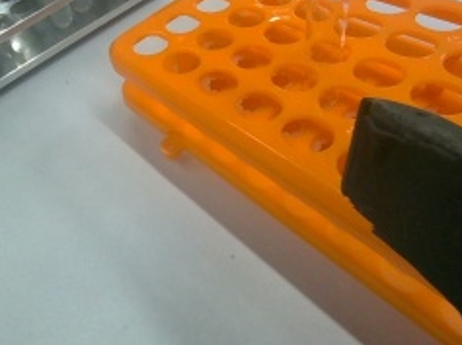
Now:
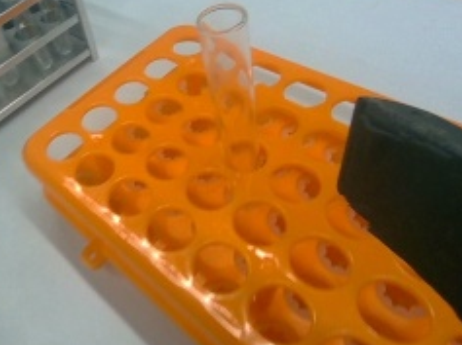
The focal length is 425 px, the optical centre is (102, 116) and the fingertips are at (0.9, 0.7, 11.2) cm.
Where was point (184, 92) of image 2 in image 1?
[265, 3]
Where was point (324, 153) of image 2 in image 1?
[408, 49]
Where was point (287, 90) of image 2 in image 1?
[369, 2]
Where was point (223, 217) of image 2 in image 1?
[308, 97]
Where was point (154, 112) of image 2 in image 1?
[237, 19]
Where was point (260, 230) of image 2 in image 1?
[345, 107]
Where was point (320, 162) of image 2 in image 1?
[404, 57]
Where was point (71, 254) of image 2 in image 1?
[147, 152]
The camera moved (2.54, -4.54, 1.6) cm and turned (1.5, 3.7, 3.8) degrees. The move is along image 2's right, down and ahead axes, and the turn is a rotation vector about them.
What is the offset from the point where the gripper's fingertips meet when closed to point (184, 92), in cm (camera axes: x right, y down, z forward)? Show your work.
Match in image 1: (265, 3)
Lens distortion: small
Corrected for the turn = (265, 3) rotated by (-1.5, -3.7, -3.8) degrees = (226, 8)
Disparity in y = 8 − 92 = -84 px
Pixels from centre = 8 − 116 = -108 px
Depth = (focal length × move down − pixels from centre × move ahead) ÷ disparity = (425 × (-4.54) − (-108) × 1.6) ÷ (-84) = (-1929.5 − (-172.8)) ÷ (-84) = -1756.7 ÷ (-84) = 20.9 cm
Right of the camera = (x − centre x) × depth ÷ focal length = (184 − 102) × 20.9 ÷ 425 = 4.0 cm
Down from the camera = (y − centre y) × depth ÷ focal length = (92 − 116) × 20.9 ÷ 425 = -1.2 cm
From the fingertips = (right, down, depth) − fingertips = (4.0, -1.2, 20.9) − (0.9, 0.7, 11.2) = (3.1, -1.9, 9.7) cm
Between the fingers? no
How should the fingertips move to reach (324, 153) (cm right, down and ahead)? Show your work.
Match in image 1: (408, 49)
Lens distortion: small
Corrected for the turn = (408, 49) rotated by (-1.5, -3.7, -3.8) degrees = (363, 45)
Disparity in y = 45 − 153 = -108 px
Pixels from centre = 45 − 116 = -71 px
Depth = (focal length × move down − pixels from centre × move ahead) ÷ disparity = (425 × (-4.54) − (-71) × 1.6) ÷ (-108) = (-1929.5 − (-113.6)) ÷ (-108) = -1815.9 ÷ (-108) = 16.8 cm
Right of the camera = (x − centre x) × depth ÷ focal length = (324 − 102) × 16.8 ÷ 425 = 8.8 cm
Down from the camera = (y − centre y) × depth ÷ focal length = (153 − 116) × 16.8 ÷ 425 = 1.5 cm
From the fingertips = (right, down, depth) − fingertips = (8.8, 1.5, 16.8) − (0.9, 0.7, 11.2) = (7.9, 0.8, 5.6) cm
Between the fingers? no
